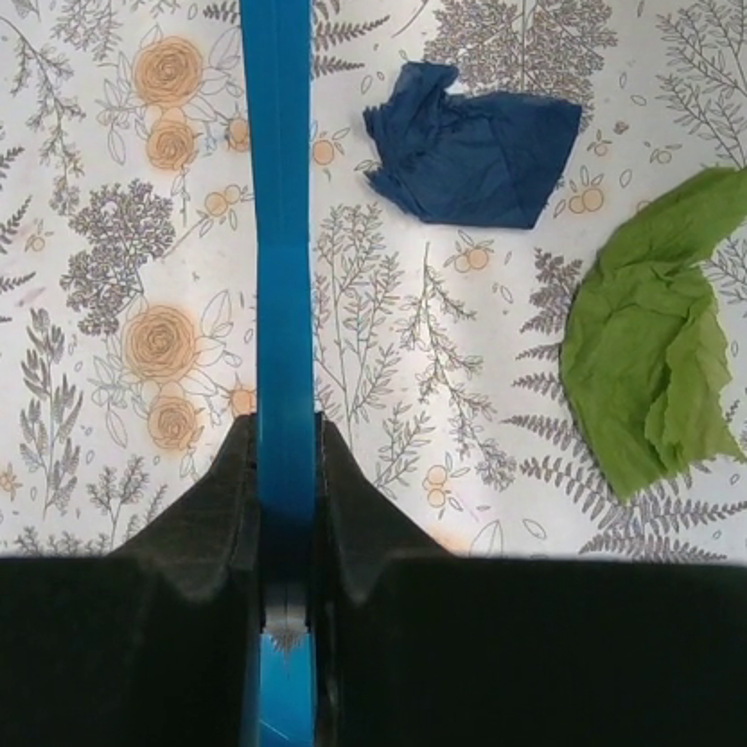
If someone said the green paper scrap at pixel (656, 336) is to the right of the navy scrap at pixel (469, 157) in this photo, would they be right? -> Yes.
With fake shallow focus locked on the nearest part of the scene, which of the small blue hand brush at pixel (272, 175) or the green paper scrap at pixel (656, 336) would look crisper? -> The small blue hand brush.
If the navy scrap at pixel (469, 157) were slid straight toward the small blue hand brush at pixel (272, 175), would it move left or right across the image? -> Left.
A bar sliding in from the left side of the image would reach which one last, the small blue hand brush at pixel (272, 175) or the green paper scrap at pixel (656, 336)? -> The green paper scrap.
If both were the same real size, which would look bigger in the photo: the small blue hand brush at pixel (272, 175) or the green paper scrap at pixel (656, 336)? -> The small blue hand brush.
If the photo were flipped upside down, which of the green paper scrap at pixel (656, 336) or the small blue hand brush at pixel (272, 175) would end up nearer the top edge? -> The green paper scrap.
